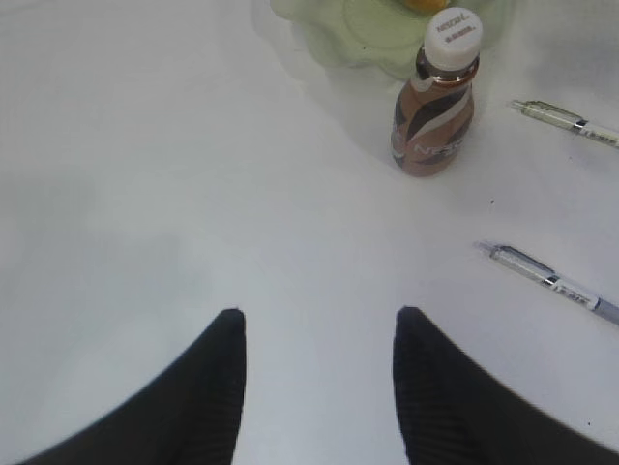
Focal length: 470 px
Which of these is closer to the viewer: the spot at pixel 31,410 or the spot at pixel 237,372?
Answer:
I'd say the spot at pixel 237,372.
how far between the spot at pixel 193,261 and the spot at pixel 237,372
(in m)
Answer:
About 0.323 metres.
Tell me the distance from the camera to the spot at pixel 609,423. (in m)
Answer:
Depth: 0.350 metres.
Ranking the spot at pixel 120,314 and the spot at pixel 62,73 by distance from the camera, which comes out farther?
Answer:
That would be the spot at pixel 62,73.
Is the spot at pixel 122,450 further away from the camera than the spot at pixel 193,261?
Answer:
no
